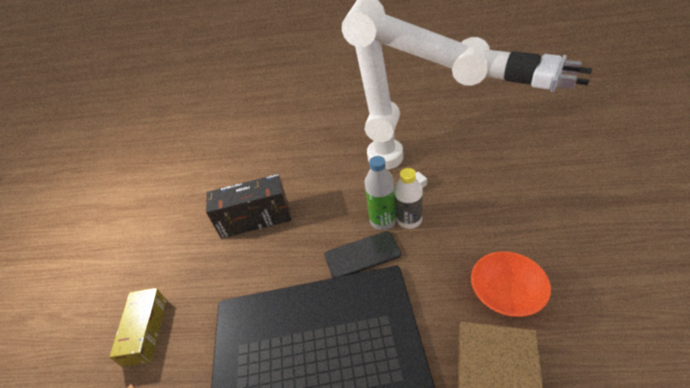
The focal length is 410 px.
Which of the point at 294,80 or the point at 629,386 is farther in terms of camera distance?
the point at 294,80

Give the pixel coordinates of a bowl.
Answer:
[510,284]

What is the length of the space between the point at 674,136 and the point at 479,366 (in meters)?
0.756

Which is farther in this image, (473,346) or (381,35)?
(381,35)

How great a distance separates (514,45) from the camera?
130.9 centimetres

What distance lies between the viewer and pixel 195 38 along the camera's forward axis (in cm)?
168.6

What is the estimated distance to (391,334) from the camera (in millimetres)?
680

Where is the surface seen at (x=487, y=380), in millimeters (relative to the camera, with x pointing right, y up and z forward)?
(206, -269, 584)

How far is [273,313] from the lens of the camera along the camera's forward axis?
0.737 m

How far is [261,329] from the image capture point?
0.719 meters

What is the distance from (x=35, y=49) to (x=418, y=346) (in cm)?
213.0

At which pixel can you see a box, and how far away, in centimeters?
(139, 328), 71.7 centimeters

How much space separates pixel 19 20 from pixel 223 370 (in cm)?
246.7

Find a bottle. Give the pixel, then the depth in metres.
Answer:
(380, 195), 0.779 metres

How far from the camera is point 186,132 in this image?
1.210 meters

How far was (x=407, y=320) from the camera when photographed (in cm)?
69.5

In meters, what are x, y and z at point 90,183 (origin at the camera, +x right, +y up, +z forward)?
(-0.688, 0.028, 1.097)

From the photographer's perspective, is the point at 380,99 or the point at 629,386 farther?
the point at 380,99

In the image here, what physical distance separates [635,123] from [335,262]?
80.3 cm

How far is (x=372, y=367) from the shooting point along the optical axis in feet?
2.121
